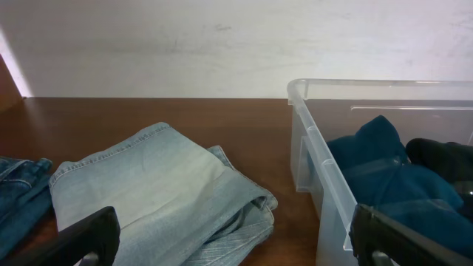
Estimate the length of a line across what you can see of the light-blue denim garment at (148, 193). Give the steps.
Real size ~ 25.7 cm
Endpoints: (51, 193), (270, 193)
Size in pixels = 270 - 51 = 219 px
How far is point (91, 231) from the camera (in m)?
0.08
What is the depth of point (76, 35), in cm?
54.2
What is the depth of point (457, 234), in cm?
19.1
